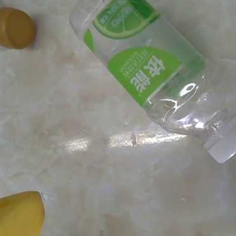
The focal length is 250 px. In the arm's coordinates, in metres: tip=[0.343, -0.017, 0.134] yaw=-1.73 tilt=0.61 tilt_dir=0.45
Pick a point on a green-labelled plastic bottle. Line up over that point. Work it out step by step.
Green-labelled plastic bottle: pixel (151, 90)
Spot straight below the gripper: (207, 157)
Error right in the image ≈ -0.027 m
Error up in the image ≈ 0.051 m
Image right, in the arm's axes = (cos(yaw), sin(yaw)) = (cos(-1.73), sin(-1.73)) = (-0.159, -0.987)
Image up, in the arm's axes = (-sin(yaw), cos(yaw)) = (0.987, -0.159)
Move = error right × image right + error up × image up = -0.027 × (-0.159, -0.987) + 0.051 × (0.987, -0.159) = (0.055, 0.019) m
Goal = tip + move = (0.343, -0.017) + (0.055, 0.019) = (0.398, 0.002) m
Distance to move = √(0.055² + 0.019²) = 0.058 m
Lined up before moving (within 0.02 m)? 0.058 ≥ 0.02, so no
